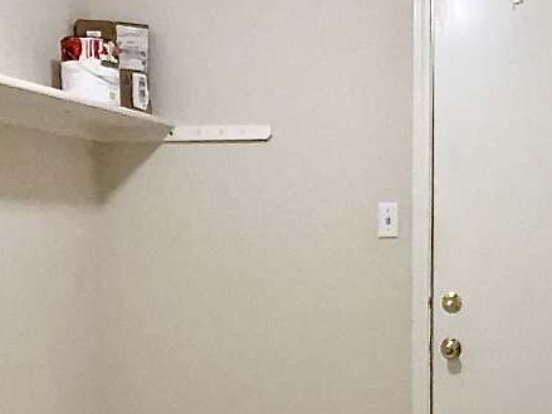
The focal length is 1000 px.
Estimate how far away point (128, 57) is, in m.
3.134
